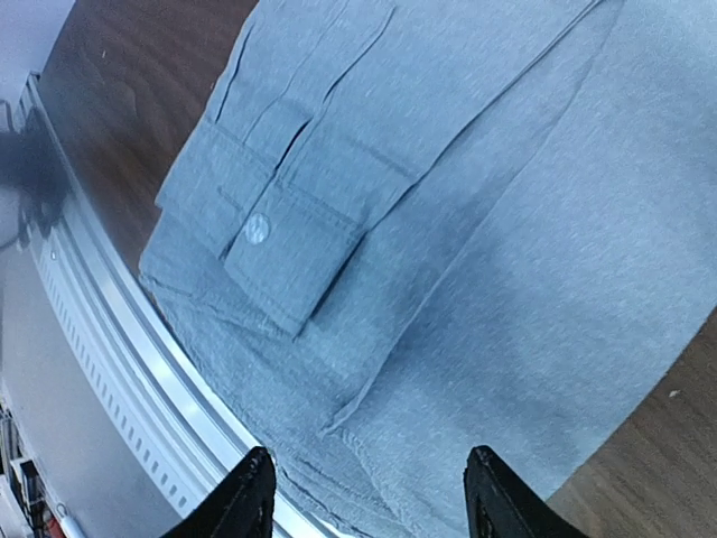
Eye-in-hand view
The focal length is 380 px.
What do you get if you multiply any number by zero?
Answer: Multiplying any number by zero gives zero.
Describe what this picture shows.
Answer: A blue piece of clothing with a buttoned flap lies on a dark wood-look surface beside a silver metal rail, with two black gripper fingertips at the bottom edge.
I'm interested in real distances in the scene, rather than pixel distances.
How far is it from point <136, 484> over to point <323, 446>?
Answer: roughly 0.223m
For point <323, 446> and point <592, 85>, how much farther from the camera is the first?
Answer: roughly 0.044m
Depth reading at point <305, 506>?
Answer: roughly 0.150m
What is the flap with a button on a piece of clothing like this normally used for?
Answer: It is normally used to close a pocket or opening and keep it fastened.
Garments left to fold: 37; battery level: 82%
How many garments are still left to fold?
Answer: 37 garments
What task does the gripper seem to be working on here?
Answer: Handling or folding a garment
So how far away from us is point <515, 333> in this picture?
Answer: roughly 0.125m
